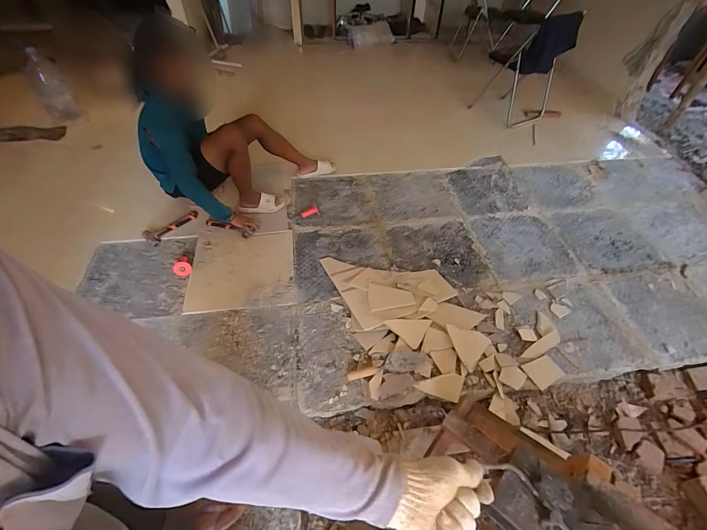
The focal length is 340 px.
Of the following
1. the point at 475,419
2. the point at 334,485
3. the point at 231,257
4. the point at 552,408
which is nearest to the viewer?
the point at 334,485

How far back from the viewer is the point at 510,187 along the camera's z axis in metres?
2.165

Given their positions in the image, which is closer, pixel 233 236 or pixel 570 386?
pixel 570 386

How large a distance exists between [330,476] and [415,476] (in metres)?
0.104

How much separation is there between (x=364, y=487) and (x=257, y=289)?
136.6 centimetres

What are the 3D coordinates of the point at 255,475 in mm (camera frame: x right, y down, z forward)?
(-90, 194, 315)

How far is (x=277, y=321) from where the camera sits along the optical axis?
150.6 cm

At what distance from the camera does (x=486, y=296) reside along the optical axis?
1.626m

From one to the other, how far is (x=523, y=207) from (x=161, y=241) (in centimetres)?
203.6

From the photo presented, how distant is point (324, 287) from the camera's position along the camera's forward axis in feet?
5.382

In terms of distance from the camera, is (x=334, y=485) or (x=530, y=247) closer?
(x=334, y=485)

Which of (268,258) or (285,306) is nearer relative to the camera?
(285,306)

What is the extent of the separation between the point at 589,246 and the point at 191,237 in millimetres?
2114

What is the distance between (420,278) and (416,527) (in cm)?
130.7

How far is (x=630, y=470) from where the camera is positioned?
1.236 metres

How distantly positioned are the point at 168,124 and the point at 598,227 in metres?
2.237

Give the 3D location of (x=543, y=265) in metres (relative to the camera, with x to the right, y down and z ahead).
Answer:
(0.972, 0.005, 1.751)

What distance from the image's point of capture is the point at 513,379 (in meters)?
1.341

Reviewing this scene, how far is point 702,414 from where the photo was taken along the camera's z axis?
133.7 cm

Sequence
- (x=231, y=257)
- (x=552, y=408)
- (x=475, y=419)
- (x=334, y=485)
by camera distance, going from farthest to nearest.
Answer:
(x=231, y=257) → (x=552, y=408) → (x=475, y=419) → (x=334, y=485)

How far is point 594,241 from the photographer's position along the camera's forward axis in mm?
1871

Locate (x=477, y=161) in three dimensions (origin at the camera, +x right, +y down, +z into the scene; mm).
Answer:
(863, -722, 2391)

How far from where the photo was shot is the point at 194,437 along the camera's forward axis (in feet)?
0.910
